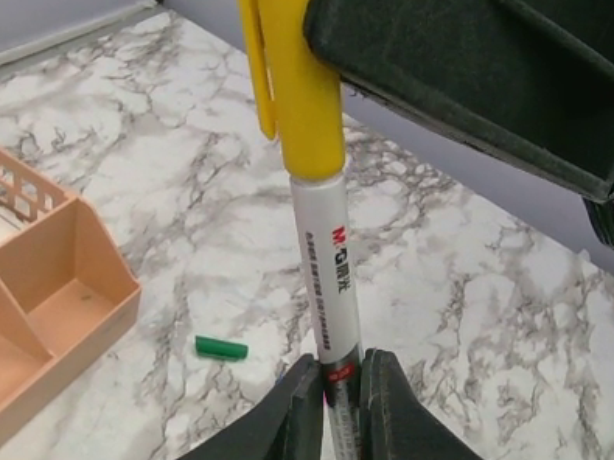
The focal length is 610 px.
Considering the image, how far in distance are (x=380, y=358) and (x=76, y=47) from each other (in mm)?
687

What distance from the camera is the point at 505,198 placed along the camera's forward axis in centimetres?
78.0

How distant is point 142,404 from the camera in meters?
0.439

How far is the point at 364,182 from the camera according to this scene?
2.314 ft

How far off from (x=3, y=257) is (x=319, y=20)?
0.371m

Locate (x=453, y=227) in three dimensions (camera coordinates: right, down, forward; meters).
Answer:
(0.169, -0.003, 0.696)

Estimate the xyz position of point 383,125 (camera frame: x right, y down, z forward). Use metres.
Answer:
(0.101, -0.135, 0.806)

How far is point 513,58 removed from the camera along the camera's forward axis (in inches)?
4.40

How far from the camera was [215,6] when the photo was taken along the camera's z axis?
0.866 meters

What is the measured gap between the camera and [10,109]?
61.9 cm

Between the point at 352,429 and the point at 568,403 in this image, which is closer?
the point at 352,429

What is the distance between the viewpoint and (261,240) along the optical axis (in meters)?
0.592

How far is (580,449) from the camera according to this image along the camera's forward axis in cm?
51.8

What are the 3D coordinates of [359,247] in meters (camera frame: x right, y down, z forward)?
(0.055, 0.019, 0.624)

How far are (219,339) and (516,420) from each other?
0.273m

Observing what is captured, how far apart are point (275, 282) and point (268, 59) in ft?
1.534

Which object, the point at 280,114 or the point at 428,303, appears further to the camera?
the point at 428,303

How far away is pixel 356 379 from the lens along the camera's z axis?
13.5cm

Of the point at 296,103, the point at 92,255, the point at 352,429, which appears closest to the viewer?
the point at 296,103

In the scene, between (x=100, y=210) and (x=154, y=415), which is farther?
(x=100, y=210)

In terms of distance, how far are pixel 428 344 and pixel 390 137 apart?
339 millimetres

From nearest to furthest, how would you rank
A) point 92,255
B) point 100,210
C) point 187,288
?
1. point 92,255
2. point 187,288
3. point 100,210

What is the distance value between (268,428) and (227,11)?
0.836 m
